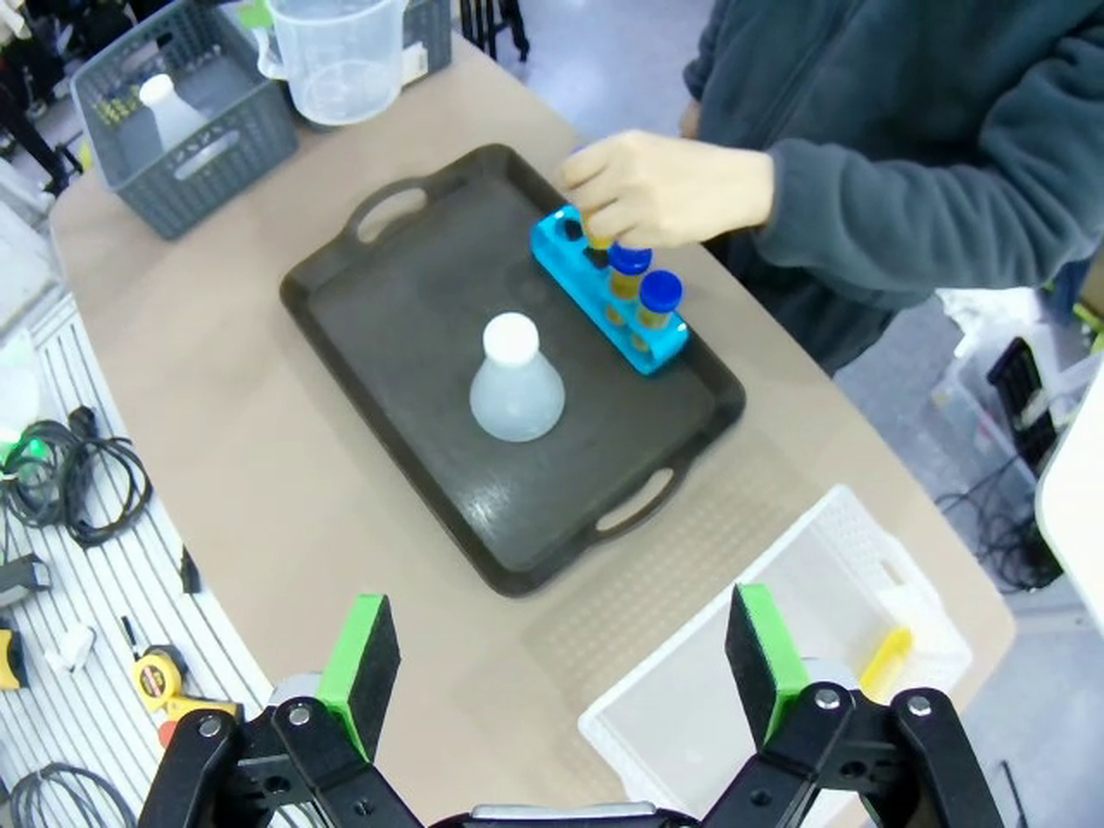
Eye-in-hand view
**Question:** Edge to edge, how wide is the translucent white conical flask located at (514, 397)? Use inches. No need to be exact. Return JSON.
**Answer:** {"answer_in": 3}

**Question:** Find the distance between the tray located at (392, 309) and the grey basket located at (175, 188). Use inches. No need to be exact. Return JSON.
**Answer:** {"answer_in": 12}

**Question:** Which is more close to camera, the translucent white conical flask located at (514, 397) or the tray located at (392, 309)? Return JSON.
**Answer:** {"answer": "translucent white conical flask"}

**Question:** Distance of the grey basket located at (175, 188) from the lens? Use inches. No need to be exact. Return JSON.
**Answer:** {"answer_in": 22}

